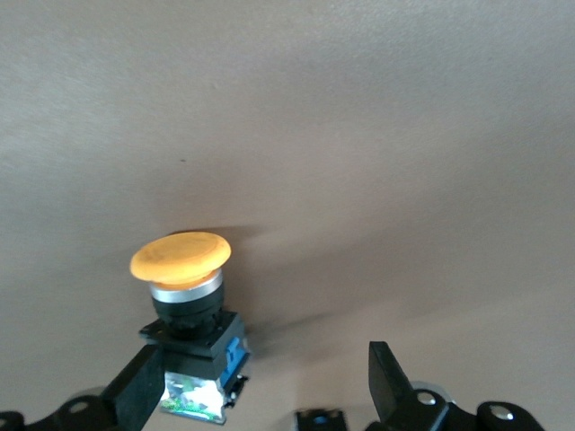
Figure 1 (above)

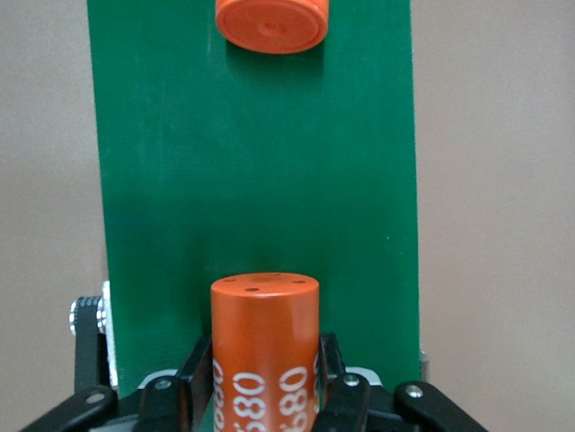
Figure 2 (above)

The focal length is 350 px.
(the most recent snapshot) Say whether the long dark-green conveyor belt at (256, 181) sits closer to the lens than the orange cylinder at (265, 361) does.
no
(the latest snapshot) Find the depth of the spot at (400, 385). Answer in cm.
The spot at (400, 385) sits about 11.2 centimeters away.
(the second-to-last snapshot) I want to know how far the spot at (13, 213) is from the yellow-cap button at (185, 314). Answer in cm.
Approximately 8.5 centimeters.
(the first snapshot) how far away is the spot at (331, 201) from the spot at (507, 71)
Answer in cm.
About 9.3 centimeters, straight-line.
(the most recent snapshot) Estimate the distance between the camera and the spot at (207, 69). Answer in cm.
The depth is 15.6 centimeters.
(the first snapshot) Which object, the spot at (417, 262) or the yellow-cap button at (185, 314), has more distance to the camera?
The spot at (417, 262), it's more distant.
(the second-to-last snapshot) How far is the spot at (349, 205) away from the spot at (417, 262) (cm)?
Just about 4.8 centimeters.
